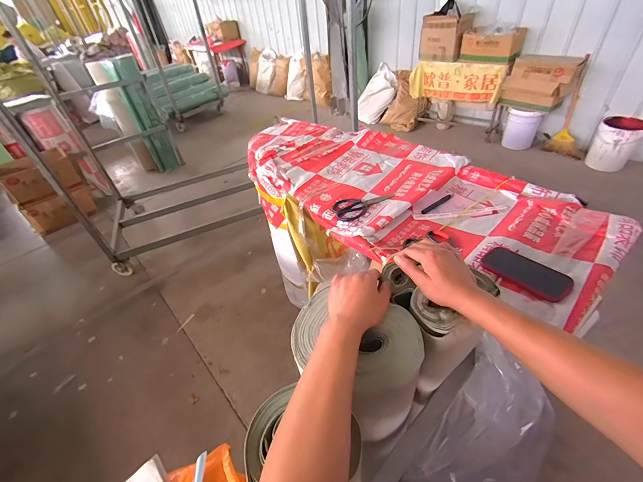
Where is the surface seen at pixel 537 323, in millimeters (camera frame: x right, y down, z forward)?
(274, 105, 381)

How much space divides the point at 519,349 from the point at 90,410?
6.499 ft

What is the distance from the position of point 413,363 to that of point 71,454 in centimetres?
184.9

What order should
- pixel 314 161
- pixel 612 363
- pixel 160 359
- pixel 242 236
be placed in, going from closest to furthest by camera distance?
pixel 612 363, pixel 314 161, pixel 160 359, pixel 242 236

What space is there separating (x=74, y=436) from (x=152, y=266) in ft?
3.72

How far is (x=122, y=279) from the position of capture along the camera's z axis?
222.4cm

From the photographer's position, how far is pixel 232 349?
5.561ft

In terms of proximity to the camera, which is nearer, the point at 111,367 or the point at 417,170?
the point at 417,170

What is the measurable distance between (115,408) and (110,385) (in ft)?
0.50

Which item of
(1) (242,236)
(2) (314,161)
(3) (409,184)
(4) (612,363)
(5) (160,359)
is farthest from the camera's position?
(1) (242,236)

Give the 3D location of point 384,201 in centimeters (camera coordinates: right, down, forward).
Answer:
(19.8, -12.4, 93.9)

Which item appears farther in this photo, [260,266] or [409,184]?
[260,266]

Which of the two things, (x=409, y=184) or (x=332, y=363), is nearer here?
(x=332, y=363)

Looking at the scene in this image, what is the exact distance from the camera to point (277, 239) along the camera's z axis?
1.58 m

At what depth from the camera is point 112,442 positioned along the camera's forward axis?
140.1 centimetres

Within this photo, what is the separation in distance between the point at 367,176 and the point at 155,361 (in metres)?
1.54

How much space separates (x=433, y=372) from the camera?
0.50 m

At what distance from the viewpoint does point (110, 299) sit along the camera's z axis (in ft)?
6.91

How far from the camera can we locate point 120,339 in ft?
6.03

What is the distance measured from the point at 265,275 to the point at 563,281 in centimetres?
171.3

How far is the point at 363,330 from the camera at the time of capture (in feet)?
1.29

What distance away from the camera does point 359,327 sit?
1.279 feet

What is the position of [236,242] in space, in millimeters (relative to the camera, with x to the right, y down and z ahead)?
(-663, 14, 2355)
